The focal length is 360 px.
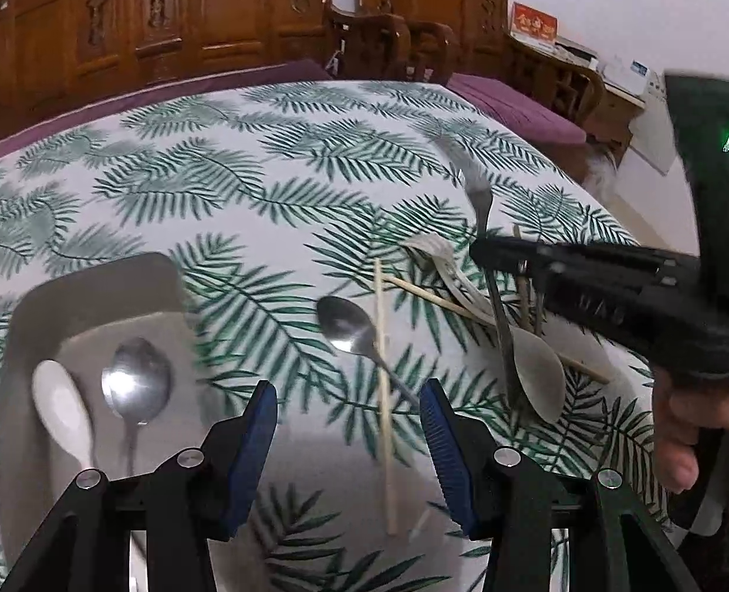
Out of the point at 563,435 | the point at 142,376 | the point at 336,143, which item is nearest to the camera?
the point at 142,376

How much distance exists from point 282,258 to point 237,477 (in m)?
0.214

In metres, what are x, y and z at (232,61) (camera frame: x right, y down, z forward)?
(-0.431, -0.787, 0.963)

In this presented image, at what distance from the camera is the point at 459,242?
31.4cm

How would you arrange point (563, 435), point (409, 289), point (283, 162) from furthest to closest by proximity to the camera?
point (283, 162) → point (409, 289) → point (563, 435)

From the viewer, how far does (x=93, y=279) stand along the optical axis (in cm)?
17.8

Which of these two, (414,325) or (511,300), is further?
(511,300)

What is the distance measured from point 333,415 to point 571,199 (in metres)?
0.421

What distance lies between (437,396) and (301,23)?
1.321 metres

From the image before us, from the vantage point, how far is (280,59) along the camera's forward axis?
1.020 meters

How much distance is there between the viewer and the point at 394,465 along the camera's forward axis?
0.593 feet

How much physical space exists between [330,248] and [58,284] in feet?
0.669

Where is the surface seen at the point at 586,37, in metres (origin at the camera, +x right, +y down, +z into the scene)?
(1.213, -1.387, 1.293)

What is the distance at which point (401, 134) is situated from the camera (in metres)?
0.454

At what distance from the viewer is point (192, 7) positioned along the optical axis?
79.8 centimetres

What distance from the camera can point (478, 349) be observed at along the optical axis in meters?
0.239

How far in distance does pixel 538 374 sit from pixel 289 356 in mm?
158

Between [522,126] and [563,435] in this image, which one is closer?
[563,435]

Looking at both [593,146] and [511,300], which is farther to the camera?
[593,146]

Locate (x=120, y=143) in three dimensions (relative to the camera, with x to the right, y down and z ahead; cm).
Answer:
(-33.8, -21.5, 38.7)

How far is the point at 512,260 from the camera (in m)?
0.172

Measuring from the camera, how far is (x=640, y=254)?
147 mm

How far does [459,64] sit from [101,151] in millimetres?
1396
